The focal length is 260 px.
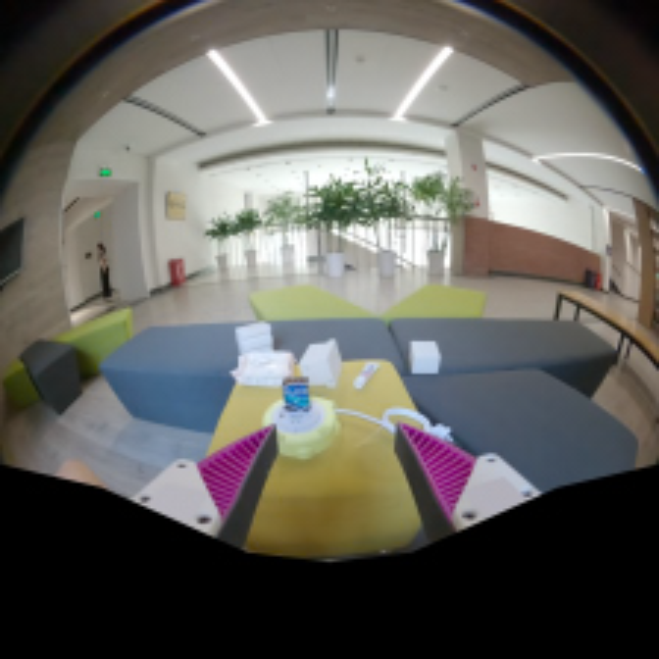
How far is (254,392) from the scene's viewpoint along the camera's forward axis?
573 mm

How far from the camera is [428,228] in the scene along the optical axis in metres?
4.502

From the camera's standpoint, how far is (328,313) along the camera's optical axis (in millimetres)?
1266

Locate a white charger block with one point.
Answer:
(419, 422)

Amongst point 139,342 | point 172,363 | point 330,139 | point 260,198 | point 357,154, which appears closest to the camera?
point 172,363

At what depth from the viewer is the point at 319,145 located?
469.1cm

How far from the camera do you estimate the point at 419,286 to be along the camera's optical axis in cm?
349.4

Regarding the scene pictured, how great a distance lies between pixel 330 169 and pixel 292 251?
2673 millimetres

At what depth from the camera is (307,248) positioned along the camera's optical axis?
5.784 metres

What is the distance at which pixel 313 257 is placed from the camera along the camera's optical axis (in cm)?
577.2

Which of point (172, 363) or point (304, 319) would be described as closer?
point (172, 363)

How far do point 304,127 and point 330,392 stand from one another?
5.147 meters

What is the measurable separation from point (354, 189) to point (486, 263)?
2.840 m

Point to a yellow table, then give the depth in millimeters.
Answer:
(330, 501), 310 millimeters

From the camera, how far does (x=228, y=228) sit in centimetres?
548.2

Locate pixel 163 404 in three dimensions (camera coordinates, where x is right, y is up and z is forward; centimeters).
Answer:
(-68.4, -31.0, 85.8)

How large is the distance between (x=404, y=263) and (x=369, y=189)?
196.4 cm

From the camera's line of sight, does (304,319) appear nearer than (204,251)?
Yes

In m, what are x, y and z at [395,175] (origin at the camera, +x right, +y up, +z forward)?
(1.768, 4.141, 5.877)

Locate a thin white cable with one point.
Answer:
[386,425]
